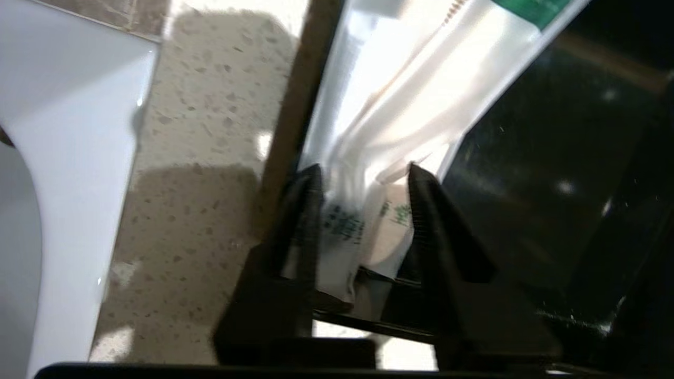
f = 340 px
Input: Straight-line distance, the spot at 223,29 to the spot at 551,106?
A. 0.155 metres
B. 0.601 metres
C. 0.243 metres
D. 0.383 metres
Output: A
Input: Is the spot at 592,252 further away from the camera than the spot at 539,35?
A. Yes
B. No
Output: A
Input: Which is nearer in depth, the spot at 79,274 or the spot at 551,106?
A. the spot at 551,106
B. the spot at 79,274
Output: A
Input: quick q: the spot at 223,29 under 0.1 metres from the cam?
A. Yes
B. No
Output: B
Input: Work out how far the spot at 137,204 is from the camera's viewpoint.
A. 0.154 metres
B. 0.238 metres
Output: A
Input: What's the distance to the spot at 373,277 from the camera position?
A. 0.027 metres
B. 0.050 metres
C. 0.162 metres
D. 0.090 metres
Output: C
